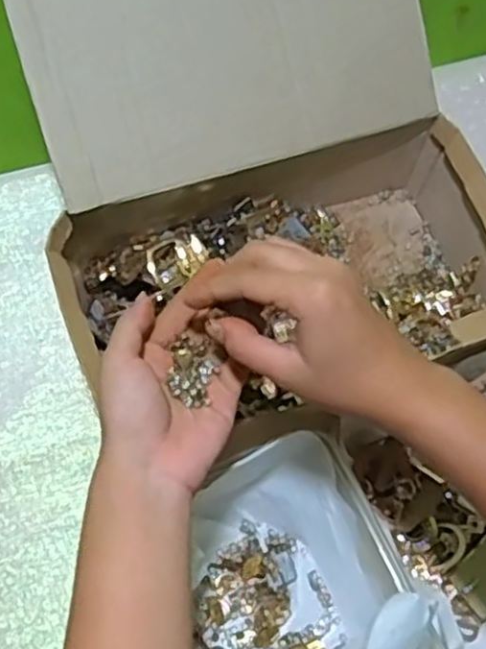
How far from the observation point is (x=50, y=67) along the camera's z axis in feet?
1.749

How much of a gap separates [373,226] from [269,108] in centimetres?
16.4

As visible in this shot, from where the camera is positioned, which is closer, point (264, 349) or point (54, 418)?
point (264, 349)

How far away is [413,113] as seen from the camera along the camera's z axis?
0.608 metres

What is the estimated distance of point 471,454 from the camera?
360 mm

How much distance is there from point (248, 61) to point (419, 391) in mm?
327

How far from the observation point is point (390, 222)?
2.261 feet

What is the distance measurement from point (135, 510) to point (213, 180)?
297 mm

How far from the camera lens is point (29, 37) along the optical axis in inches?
20.66

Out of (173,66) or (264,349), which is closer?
(264,349)

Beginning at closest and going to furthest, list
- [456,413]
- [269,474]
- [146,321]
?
1. [456,413]
2. [146,321]
3. [269,474]

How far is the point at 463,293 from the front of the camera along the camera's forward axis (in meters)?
0.622

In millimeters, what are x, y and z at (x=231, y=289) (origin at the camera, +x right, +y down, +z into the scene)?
(-6, -18, 378)

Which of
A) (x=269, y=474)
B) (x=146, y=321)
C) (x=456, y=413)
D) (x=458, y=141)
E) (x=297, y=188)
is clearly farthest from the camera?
(x=297, y=188)

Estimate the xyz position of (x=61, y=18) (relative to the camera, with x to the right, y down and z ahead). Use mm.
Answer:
(-133, -224, 530)

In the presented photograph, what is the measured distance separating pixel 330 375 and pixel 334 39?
33.4cm

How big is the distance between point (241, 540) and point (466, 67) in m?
0.539

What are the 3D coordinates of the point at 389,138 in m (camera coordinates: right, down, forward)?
(0.127, -0.160, 0.632)

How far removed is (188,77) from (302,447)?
0.956ft

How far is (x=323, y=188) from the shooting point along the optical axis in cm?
68.7

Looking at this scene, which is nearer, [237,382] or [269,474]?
[237,382]

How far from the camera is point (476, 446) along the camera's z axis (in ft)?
1.182

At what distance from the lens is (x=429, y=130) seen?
24.53 inches
